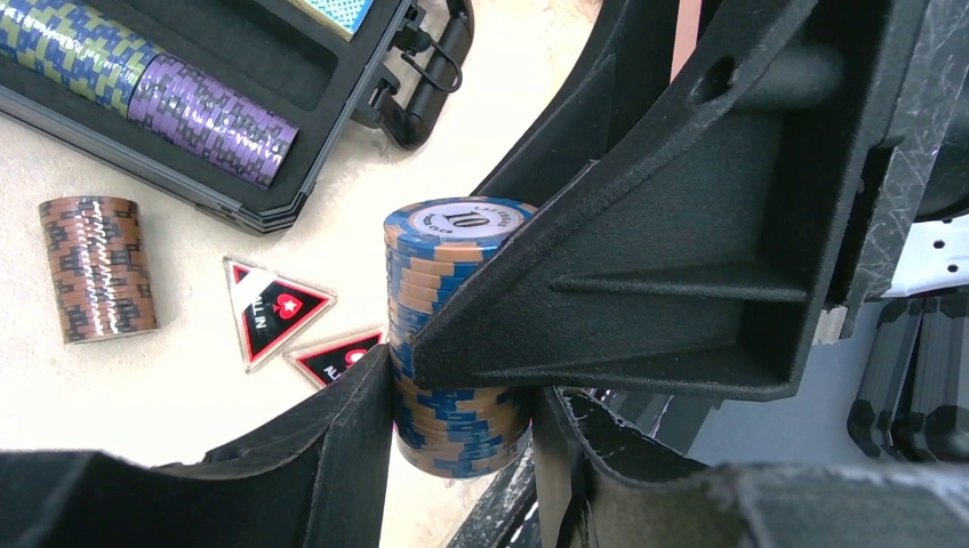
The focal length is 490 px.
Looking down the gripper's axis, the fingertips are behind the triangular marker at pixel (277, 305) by 10.6 centimetres.
